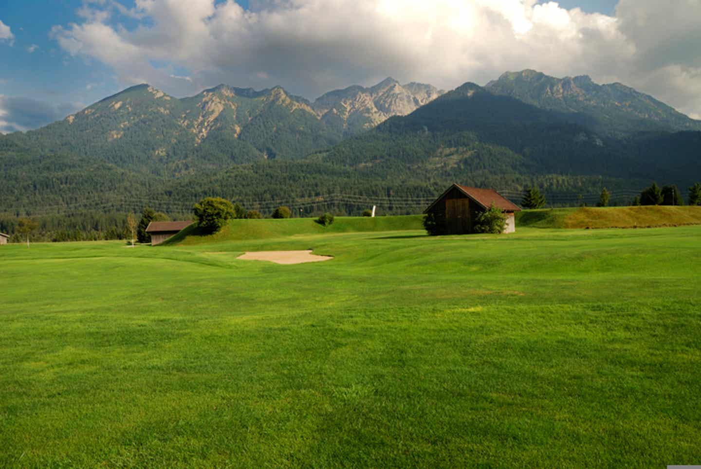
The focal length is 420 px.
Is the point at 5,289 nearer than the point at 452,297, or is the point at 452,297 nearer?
the point at 452,297

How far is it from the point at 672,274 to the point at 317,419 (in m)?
20.0

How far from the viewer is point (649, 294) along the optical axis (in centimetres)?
1261

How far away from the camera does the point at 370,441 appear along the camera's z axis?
5.71 m

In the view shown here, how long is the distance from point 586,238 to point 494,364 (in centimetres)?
3980

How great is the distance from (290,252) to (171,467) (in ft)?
176

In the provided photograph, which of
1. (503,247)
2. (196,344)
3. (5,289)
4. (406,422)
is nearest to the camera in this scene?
(406,422)

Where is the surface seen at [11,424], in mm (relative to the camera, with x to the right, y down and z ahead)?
(-5195, 2917, 6379)

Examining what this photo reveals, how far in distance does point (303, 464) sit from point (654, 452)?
4411 mm

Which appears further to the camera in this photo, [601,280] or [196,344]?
[601,280]

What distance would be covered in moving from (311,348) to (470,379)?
143 inches

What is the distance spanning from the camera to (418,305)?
1330 centimetres

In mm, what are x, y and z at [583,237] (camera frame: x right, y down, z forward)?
(24563, 282, 43750)

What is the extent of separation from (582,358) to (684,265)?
17.0m

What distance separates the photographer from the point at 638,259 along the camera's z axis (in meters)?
22.8

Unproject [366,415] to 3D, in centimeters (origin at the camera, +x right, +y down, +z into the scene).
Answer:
(25, 278, 639)

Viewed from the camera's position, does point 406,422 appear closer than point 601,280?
Yes

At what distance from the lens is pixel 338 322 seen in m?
11.3

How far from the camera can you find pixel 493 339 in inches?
378

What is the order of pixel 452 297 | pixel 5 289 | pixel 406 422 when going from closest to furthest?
pixel 406 422, pixel 452 297, pixel 5 289

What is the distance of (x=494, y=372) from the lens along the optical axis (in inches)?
307

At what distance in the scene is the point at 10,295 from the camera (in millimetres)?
20078

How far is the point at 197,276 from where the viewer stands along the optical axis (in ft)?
90.9
